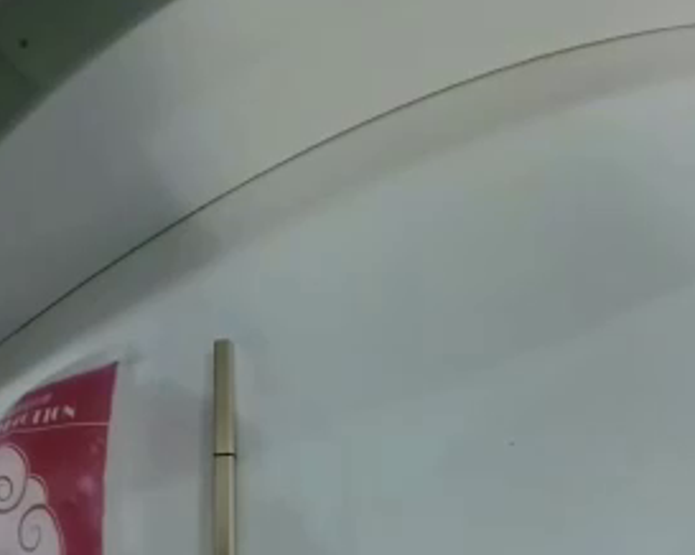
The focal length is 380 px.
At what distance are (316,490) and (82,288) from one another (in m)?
0.154

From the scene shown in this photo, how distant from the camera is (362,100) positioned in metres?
0.167

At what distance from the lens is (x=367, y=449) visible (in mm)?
100

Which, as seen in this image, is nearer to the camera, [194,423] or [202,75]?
[194,423]

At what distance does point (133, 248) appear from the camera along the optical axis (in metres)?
0.169

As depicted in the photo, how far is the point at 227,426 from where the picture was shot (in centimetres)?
10.9

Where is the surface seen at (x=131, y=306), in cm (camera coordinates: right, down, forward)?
(-9.2, 0.9, 15.0)

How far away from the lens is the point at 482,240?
13.1 cm

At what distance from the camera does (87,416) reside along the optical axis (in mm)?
102

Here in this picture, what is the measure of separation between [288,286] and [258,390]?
0.127 ft

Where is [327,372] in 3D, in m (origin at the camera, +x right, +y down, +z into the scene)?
(-0.005, 0.028, 0.115)

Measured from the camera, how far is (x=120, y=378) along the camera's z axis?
0.116m

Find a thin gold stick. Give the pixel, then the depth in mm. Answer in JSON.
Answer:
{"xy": [222, 510], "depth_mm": 94}

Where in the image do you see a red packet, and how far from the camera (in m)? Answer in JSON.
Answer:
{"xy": [36, 497], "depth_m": 0.082}

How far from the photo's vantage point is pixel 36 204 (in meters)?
0.133

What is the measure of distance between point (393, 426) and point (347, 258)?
59 mm

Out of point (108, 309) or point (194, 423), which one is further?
point (108, 309)

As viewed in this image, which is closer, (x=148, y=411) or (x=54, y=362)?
(x=148, y=411)

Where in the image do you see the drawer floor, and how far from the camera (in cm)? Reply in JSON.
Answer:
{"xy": [576, 383], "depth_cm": 10.1}

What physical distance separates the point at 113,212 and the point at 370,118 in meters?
0.118
